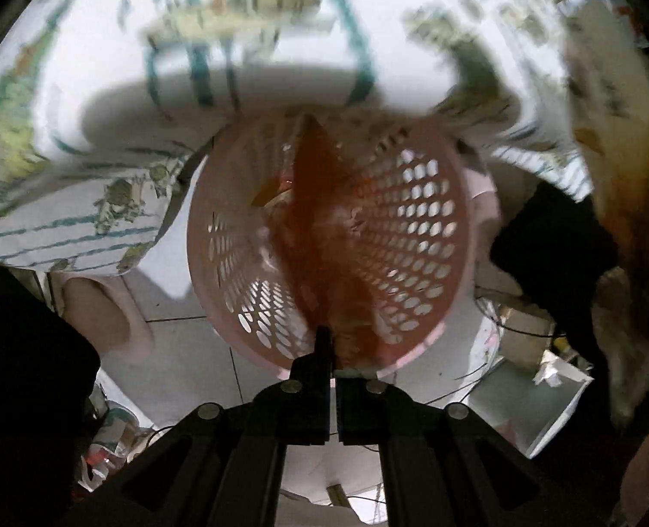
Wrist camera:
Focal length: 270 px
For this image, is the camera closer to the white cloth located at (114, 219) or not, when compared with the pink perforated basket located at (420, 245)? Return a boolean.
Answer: true
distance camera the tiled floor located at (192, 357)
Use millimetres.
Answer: Estimated at 378 millimetres.
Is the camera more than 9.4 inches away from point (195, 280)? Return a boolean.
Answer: false
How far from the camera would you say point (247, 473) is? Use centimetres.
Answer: Around 4.4 centimetres.
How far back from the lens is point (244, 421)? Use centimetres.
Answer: I'd estimate 6.7 centimetres.
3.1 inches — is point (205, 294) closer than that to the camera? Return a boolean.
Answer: false
